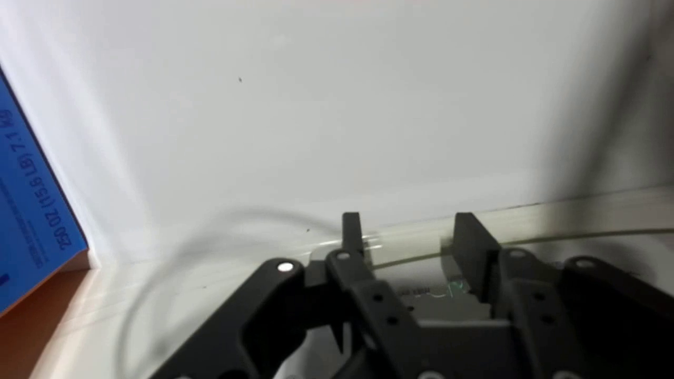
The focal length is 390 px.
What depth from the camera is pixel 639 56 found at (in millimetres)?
205

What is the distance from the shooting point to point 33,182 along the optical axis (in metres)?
0.219

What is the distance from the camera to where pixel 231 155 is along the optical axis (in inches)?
9.01

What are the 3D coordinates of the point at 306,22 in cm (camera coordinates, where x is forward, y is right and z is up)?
(20.2, -1.7, 8.8)

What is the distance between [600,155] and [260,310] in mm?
220

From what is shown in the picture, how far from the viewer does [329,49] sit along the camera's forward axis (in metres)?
0.206

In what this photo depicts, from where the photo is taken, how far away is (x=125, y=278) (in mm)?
246

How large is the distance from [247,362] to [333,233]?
162mm

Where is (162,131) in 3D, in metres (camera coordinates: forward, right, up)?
(0.225, -0.103, 0.035)

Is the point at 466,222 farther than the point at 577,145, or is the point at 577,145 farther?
the point at 577,145

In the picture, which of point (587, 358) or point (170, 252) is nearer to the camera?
point (587, 358)

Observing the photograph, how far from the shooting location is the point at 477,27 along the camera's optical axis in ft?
0.660

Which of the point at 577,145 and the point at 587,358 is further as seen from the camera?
the point at 577,145

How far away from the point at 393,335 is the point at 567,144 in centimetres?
19.3

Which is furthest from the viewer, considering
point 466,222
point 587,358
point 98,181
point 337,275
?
point 98,181

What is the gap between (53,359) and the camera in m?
0.213

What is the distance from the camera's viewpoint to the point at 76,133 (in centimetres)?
22.6

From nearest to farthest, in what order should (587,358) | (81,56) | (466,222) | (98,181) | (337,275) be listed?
(587,358), (337,275), (466,222), (81,56), (98,181)

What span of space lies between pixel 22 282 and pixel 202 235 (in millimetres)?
92

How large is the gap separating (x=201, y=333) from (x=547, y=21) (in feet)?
0.705

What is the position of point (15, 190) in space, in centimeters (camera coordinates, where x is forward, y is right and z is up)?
(20.7, -17.4, 0.0)

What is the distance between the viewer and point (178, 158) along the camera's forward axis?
23.0 cm

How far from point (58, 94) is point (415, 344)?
9.37 inches
